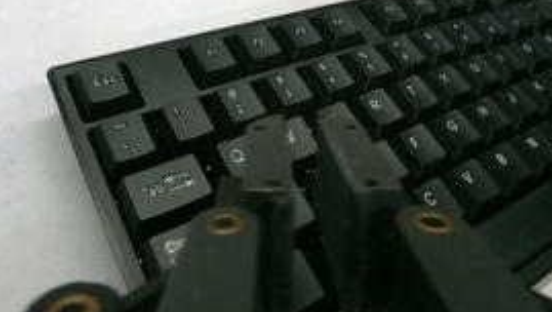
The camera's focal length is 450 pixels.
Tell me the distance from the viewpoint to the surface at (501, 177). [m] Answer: Around 0.159m.
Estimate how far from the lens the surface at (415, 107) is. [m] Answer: Estimated at 0.163m.
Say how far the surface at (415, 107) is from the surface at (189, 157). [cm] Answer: Somewhere around 8.5cm.
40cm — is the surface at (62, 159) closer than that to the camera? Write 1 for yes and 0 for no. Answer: 1
